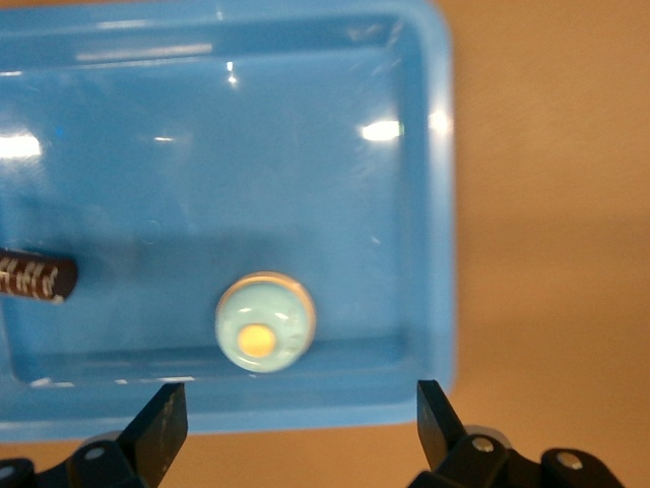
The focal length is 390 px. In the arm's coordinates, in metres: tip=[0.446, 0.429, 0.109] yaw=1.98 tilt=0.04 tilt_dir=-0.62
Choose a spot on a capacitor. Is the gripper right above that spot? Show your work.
Capacitor: at (36, 278)
Going straight down, the gripper lands at: (314, 317)
Error right in the picture: about -0.178 m
Error up in the picture: about 0.030 m
Picture right, in the arm's axes = (cos(yaw), sin(yaw)) = (cos(1.98), sin(1.98)) = (-0.398, 0.917)
Picture up, in the arm's axes = (-sin(yaw), cos(yaw)) = (-0.917, -0.398)
Move = error right * picture right + error up * picture up = -0.178 * (-0.398, 0.917) + 0.030 * (-0.917, -0.398) = (0.043, -0.175) m
Target = tip + move = (0.446, 0.429) + (0.043, -0.175) = (0.489, 0.254) m
Distance to move = sqrt(0.043^2 + (-0.175)^2) = 0.180 m
Lined up (within 0.02 m)? 0.180 >= 0.02, so no
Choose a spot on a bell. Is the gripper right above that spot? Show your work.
Bell: at (265, 323)
Going straight down, the gripper lands at: (314, 317)
Error right in the picture: about -0.028 m
Error up in the picture: about 0.003 m
Picture right, in the arm's axes = (cos(yaw), sin(yaw)) = (cos(1.98), sin(1.98)) = (-0.398, 0.917)
Picture up, in the arm's axes = (-sin(yaw), cos(yaw)) = (-0.917, -0.398)
Move = error right * picture right + error up * picture up = -0.028 * (-0.398, 0.917) + 0.003 * (-0.917, -0.398) = (0.008, -0.027) m
Target = tip + move = (0.446, 0.429) + (0.008, -0.027) = (0.454, 0.402) m
Distance to move = sqrt(0.008^2 + (-0.027)^2) = 0.028 m
Lined up (within 0.02 m)? 0.028 >= 0.02, so no
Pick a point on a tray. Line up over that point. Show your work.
Tray: at (427, 183)
Going straight down, the gripper lands at: (314, 317)
Error right in the picture: about 0.068 m
Error up in the picture: about 0.085 m
Picture right, in the arm's axes = (cos(yaw), sin(yaw)) = (cos(1.98), sin(1.98)) = (-0.398, 0.917)
Picture up, in the arm's axes = (-sin(yaw), cos(yaw)) = (-0.917, -0.398)
Move = error right * picture right + error up * picture up = 0.068 * (-0.398, 0.917) + 0.085 * (-0.917, -0.398) = (-0.105, 0.029) m
Target = tip + move = (0.446, 0.429) + (-0.105, 0.029) = (0.341, 0.458) m
Distance to move = sqrt((-0.105)^2 + 0.029^2) = 0.109 m
Lined up before moving (within 0.02 m)? 0.109 >= 0.02, so no
